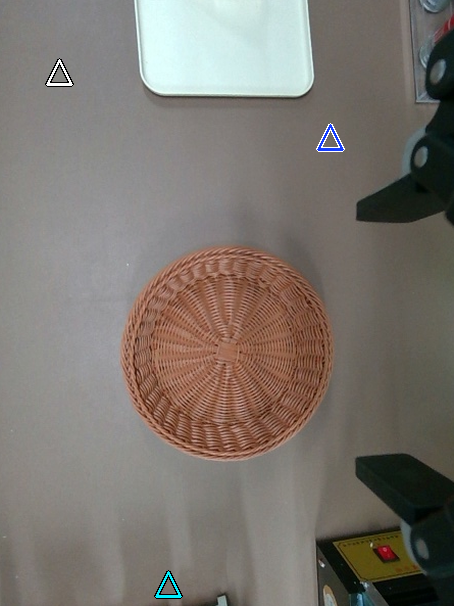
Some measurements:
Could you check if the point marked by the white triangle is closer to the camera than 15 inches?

No.

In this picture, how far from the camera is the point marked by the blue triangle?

24.4 inches.

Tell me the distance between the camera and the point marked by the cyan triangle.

22.5 inches.

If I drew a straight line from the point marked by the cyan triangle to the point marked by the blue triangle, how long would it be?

28.2 inches.

